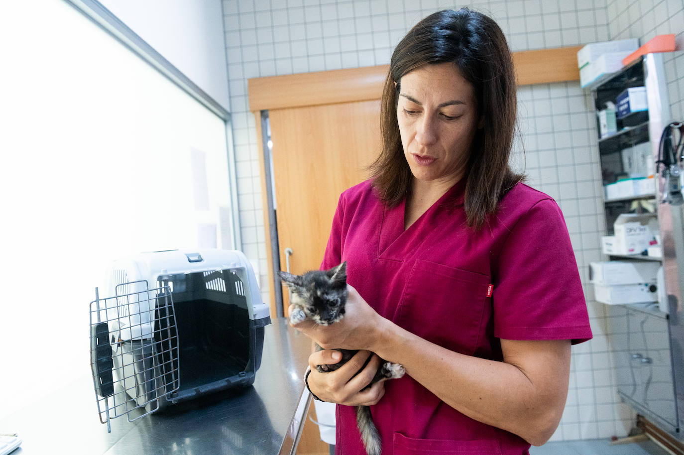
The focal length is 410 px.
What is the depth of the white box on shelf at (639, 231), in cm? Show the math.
Edges: (614, 233), (658, 233)
Physical span ≈ 29.6 cm
Span in the image = 658 - 614 = 44 px
Distance = focal length * physical span / span in the image = 410 * 29.6 / 44 = 275.8 cm
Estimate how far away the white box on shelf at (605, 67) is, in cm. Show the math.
Edges: (580, 81), (630, 51)
Physical span ≈ 40.4 cm
Span in the image = sqrt((630 - 580)^2 + (81 - 51)^2) = 58 px
Distance = focal length * physical span / span in the image = 410 * 40.4 / 58 = 285.6 cm
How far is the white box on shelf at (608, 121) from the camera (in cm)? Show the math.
Edges: (605, 108), (609, 136)
Physical span ≈ 20.2 cm
Span in the image = sqrt((609 - 605)^2 + (136 - 108)^2) = 28 px
Distance = focal length * physical span / span in the image = 410 * 20.2 / 28 = 295.8 cm
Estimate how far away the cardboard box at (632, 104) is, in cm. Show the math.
Edges: (645, 86), (617, 118)
Physical span ≈ 26.5 cm
Span in the image = sqrt((645 - 617)^2 + (118 - 86)^2) = 43 px
Distance = focal length * physical span / span in the image = 410 * 26.5 / 43 = 252.7 cm
